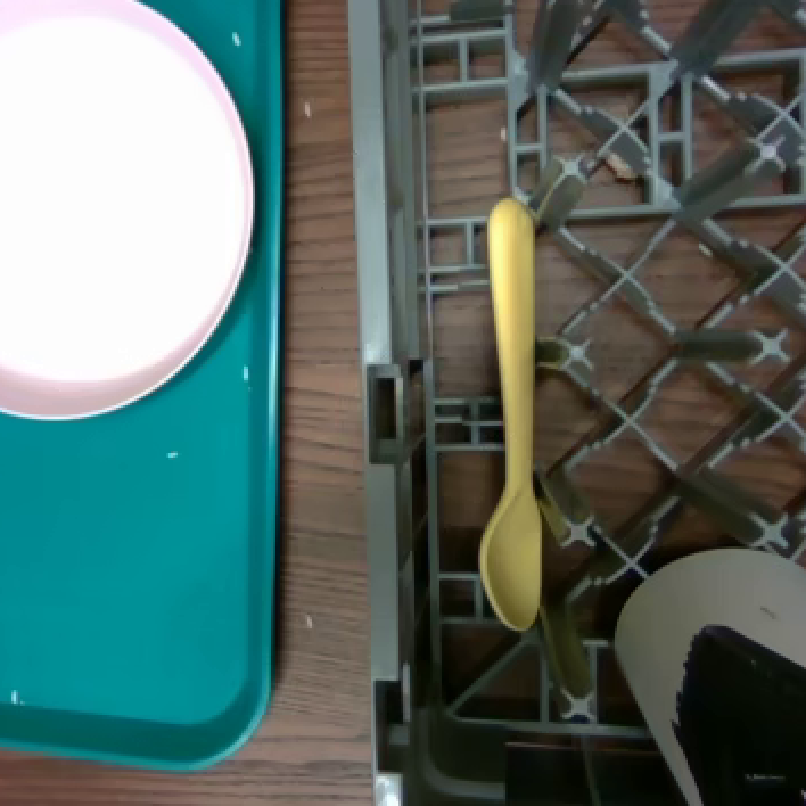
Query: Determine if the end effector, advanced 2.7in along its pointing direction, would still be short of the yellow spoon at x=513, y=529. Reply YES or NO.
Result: YES.
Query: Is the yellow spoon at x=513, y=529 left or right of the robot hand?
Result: Right.
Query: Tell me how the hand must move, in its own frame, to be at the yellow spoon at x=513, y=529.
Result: 2.6in right, 3.4in down, 6.0in forward.
